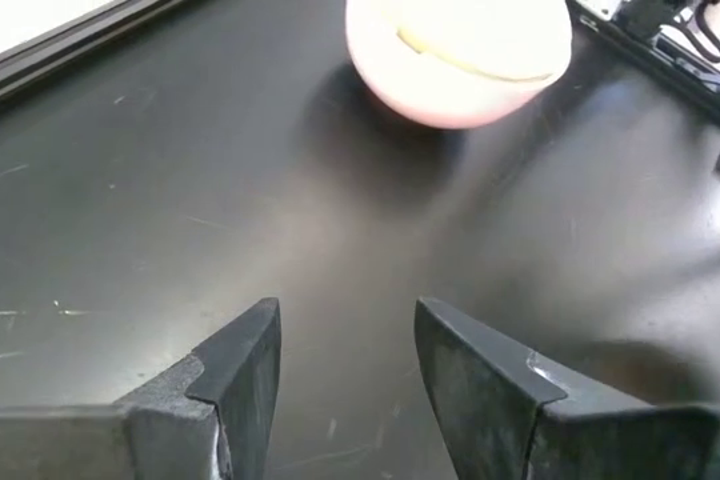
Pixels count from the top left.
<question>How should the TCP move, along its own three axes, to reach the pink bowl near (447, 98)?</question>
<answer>Move the gripper 9.1 centimetres right, 4.8 centimetres up and 23.7 centimetres forward.</answer>
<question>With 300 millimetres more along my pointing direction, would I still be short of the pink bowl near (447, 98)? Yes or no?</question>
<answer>no</answer>
